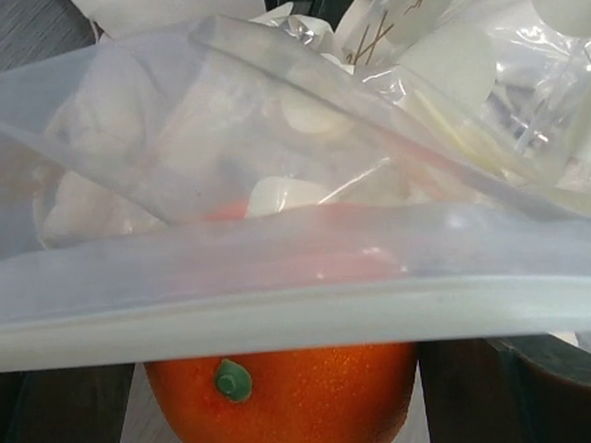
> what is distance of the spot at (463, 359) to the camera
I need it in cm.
10.1
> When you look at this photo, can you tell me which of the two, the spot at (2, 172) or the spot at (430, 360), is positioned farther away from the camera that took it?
spot at (2, 172)
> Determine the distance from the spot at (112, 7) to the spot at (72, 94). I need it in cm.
4.7
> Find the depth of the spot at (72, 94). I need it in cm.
23.8
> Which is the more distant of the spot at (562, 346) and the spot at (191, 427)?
spot at (191, 427)
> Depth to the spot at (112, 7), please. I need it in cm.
24.6
